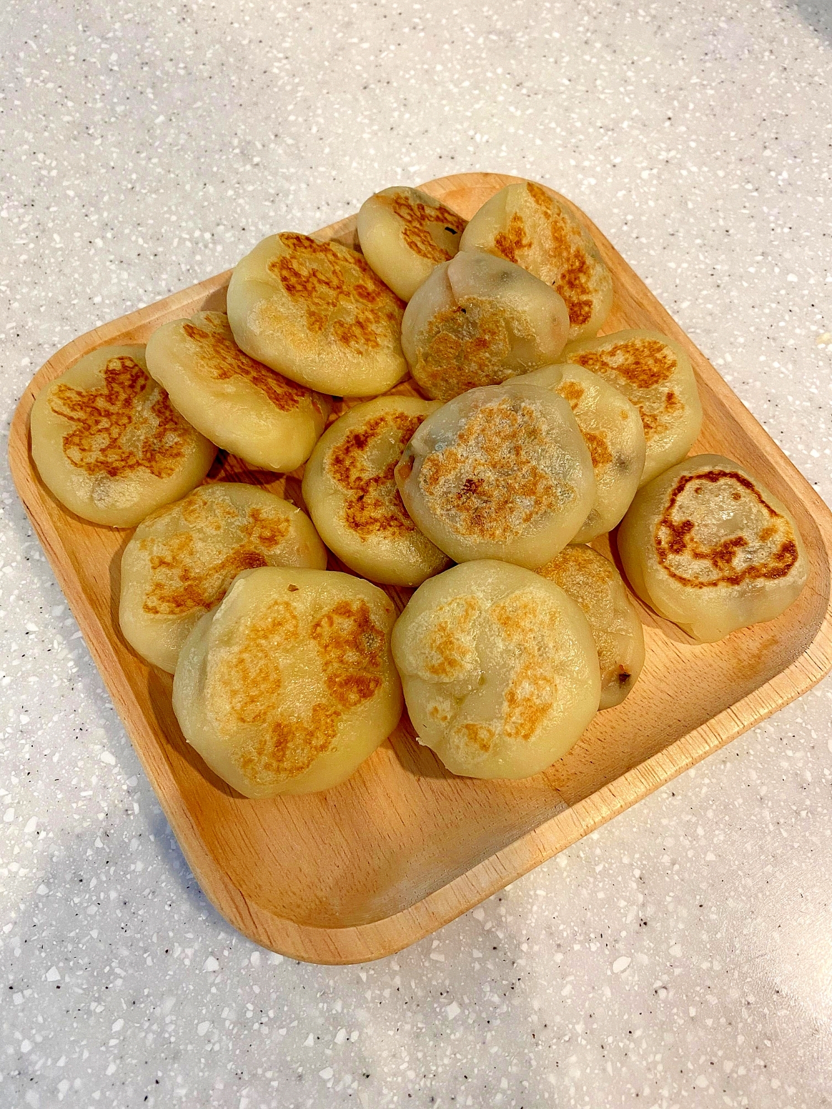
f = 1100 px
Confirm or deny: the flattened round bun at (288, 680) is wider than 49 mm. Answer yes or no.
yes
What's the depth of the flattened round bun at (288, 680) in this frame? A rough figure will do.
328 mm
